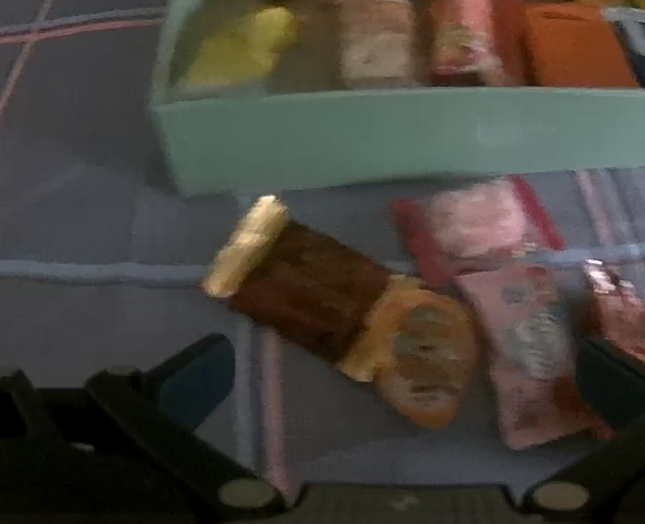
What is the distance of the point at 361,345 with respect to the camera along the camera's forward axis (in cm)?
19.1

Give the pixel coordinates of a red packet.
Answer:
(625,331)

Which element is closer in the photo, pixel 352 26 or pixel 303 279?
pixel 303 279

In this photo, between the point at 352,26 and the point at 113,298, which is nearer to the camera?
the point at 113,298

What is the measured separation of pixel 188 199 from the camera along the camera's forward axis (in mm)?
229

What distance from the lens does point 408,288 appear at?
20.3 cm

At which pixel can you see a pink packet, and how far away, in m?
(530, 345), 0.189 m

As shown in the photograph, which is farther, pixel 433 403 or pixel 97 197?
pixel 97 197

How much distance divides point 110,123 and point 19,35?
0.416 feet

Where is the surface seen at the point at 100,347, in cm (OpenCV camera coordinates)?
(-8.8, 3.5, 19.7)

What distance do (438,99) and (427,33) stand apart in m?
0.086

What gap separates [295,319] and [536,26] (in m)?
0.206

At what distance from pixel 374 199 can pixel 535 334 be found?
90 mm

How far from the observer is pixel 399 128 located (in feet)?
0.668

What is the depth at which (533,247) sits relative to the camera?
0.707 ft

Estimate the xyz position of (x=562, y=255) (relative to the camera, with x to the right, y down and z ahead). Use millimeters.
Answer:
(105, -2, 220)

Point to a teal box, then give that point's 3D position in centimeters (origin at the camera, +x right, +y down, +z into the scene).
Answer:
[489,137], at (7.0, -5.2, 21.3)

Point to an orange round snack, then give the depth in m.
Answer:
[421,366], 0.182 m

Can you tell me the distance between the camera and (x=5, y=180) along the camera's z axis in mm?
233

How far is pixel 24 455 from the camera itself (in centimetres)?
6.6

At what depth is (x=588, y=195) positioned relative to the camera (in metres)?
0.236
